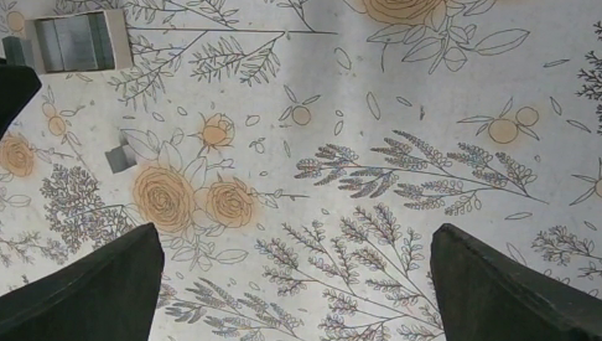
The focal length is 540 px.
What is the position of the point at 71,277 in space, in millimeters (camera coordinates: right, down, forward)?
(-43, 20, 100)

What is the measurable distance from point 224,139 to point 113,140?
71 mm

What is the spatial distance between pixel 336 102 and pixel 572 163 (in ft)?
0.336

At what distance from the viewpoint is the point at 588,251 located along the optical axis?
227mm

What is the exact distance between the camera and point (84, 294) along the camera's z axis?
0.096m

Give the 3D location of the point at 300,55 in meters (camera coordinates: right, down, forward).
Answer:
(0.000, -0.052, 0.244)

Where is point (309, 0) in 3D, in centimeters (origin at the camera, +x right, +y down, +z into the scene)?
(0.3, -7.4, 23.4)

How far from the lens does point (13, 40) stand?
0.967 feet

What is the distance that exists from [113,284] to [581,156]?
0.188 meters

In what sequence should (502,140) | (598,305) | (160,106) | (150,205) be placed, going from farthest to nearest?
(150,205)
(160,106)
(502,140)
(598,305)

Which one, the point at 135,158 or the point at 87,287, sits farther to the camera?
the point at 135,158

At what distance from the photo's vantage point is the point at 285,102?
25.4 cm

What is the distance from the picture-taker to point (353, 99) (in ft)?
0.793

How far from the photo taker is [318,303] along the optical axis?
0.930 feet

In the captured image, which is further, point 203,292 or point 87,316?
point 203,292

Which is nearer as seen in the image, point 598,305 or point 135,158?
point 598,305

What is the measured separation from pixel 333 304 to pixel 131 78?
0.520 ft

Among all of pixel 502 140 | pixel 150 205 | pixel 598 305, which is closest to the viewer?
pixel 598 305

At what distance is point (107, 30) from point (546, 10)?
7.81 inches

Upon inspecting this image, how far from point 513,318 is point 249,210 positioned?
199 millimetres

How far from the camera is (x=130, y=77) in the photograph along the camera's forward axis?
0.280m

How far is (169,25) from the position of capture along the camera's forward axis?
0.860ft

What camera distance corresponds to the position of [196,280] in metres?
0.308
